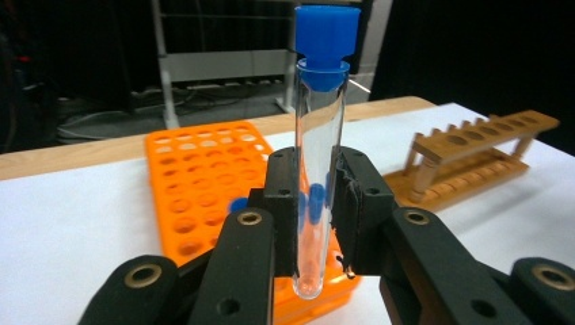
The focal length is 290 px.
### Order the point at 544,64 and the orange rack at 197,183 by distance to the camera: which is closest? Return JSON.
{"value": "orange rack at 197,183"}

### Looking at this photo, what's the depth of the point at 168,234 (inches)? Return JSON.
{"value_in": 8.3}

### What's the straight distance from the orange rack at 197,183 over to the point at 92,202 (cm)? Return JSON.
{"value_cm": 12.3}

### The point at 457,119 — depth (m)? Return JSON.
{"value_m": 0.570}

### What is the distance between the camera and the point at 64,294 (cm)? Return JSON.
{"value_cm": 21.7}

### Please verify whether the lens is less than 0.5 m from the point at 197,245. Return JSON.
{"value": true}

